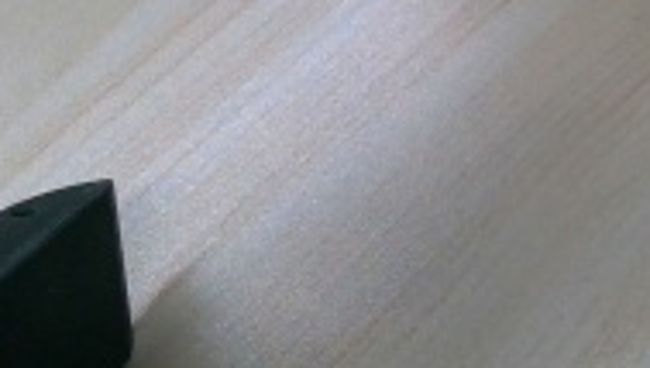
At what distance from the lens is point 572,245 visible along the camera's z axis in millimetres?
102

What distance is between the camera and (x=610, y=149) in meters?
0.11

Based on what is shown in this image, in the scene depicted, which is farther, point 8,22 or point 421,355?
point 8,22

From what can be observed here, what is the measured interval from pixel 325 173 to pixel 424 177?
0.01 m

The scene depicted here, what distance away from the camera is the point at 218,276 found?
10.6cm

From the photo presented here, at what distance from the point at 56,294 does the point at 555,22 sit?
0.09 metres

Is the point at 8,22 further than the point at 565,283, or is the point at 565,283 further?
the point at 8,22

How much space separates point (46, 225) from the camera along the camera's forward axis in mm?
76

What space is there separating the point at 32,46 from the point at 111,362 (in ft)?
0.20

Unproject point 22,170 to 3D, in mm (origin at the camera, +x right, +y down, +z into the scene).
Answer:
(-44, -2, 116)

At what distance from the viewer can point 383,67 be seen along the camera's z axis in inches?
4.63

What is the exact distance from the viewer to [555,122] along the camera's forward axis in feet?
0.36

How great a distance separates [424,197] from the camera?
4.23 inches

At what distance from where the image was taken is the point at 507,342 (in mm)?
97

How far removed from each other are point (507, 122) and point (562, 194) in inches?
0.56

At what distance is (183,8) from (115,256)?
0.180 feet

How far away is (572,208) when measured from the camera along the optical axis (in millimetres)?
104

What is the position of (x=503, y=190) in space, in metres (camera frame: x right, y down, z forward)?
(0.026, 0.001, 0.106)

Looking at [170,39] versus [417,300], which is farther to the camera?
[170,39]

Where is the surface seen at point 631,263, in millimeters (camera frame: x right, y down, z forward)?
(43, 11, 100)
